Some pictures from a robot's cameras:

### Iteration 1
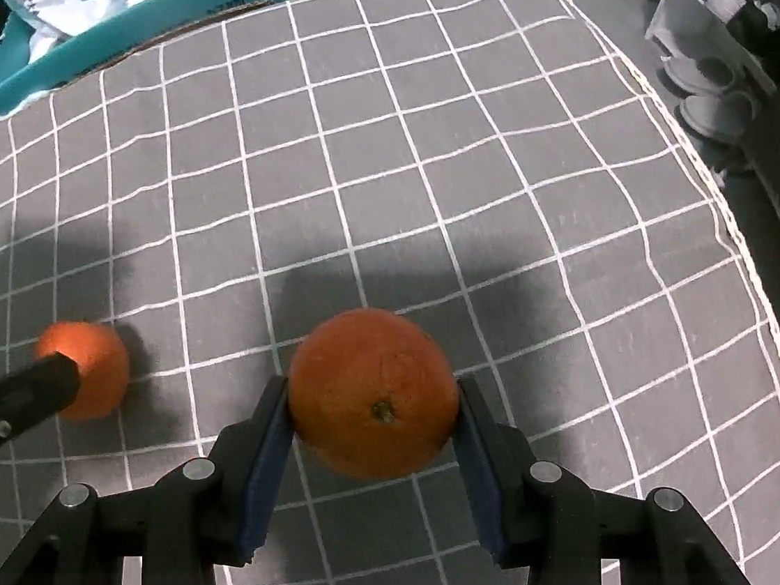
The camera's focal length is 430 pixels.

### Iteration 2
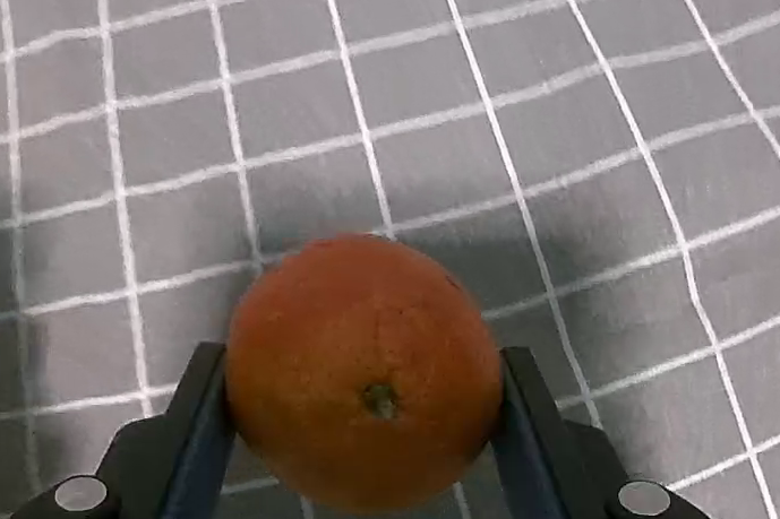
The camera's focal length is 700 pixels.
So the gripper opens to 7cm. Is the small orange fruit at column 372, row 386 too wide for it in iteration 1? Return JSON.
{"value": false}
